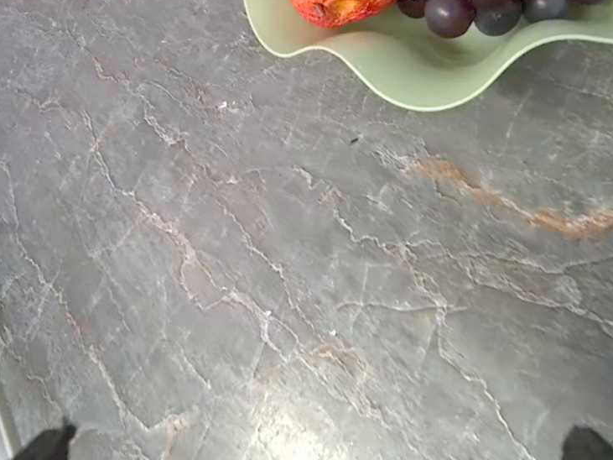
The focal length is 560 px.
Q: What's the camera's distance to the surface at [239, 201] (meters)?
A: I'd say 0.289 meters.
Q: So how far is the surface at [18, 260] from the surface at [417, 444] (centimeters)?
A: Estimated: 26.4 centimeters.
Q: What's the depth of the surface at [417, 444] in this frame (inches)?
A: It's roughly 8.9 inches from the lens.
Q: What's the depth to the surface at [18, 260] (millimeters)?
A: Around 359 millimeters.
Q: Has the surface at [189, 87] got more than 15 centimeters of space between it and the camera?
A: Yes
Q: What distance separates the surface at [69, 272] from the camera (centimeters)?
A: About 33.4 centimeters.
